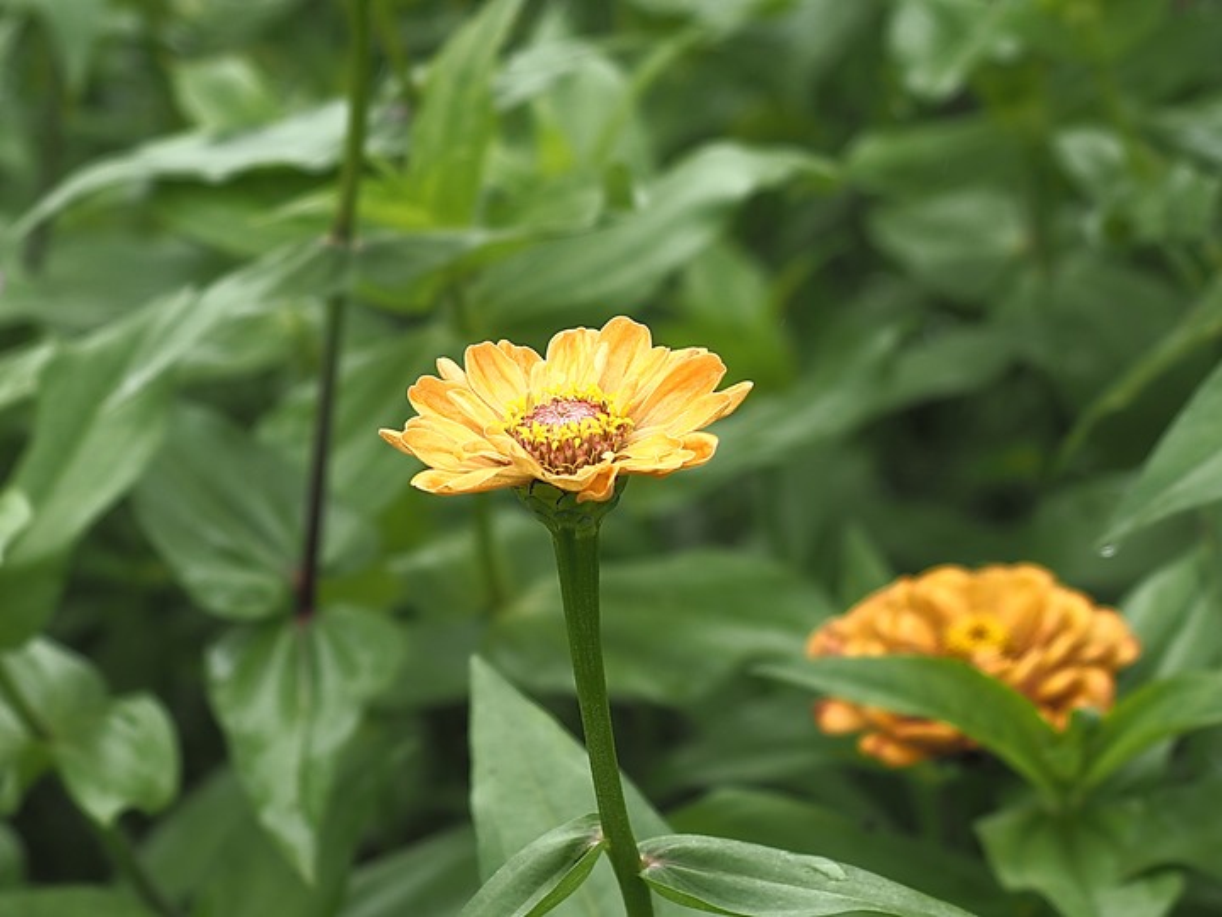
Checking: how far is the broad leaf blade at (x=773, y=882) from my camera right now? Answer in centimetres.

40.0 cm

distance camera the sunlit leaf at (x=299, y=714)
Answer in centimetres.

56.6 cm

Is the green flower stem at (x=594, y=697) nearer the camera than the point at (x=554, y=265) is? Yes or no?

yes

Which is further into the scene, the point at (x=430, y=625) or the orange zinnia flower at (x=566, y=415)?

the point at (x=430, y=625)

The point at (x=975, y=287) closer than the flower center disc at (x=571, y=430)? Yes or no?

no

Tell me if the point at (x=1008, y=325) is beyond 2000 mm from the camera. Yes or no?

no

